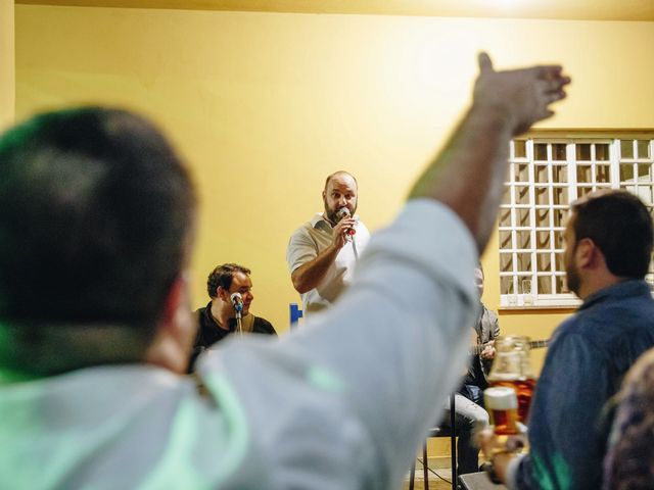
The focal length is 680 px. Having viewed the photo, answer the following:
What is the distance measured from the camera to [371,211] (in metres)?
5.17

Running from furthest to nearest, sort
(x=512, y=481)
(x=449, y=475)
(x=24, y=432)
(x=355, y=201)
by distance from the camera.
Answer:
(x=449, y=475), (x=355, y=201), (x=512, y=481), (x=24, y=432)

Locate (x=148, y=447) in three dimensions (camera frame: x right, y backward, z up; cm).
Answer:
(-10, -38, -11)

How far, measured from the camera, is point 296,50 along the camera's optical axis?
5188 mm

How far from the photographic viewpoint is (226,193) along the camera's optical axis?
511 centimetres

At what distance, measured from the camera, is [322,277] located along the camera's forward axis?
11.7 ft

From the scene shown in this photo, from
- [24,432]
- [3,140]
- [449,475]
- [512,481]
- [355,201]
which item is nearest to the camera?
[24,432]

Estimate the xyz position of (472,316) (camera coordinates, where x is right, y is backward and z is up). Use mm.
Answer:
(107, -497, -53)

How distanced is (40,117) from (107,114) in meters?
0.05

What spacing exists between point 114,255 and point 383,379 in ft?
0.61

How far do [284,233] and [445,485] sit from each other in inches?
83.7

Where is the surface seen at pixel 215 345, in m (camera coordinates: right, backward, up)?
(-0.65, -3.96, -0.59)

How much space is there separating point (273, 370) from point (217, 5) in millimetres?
5129

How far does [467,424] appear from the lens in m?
3.89

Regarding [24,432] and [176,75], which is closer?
[24,432]

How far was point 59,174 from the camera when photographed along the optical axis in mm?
438

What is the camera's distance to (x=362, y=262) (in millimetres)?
485

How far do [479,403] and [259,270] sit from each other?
188 cm

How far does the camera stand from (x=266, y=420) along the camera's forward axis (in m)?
0.39

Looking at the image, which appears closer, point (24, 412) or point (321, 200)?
point (24, 412)

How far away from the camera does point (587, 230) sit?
1.96m

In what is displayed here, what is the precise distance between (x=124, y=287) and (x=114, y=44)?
5116 millimetres

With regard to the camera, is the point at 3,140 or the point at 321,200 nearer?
the point at 3,140
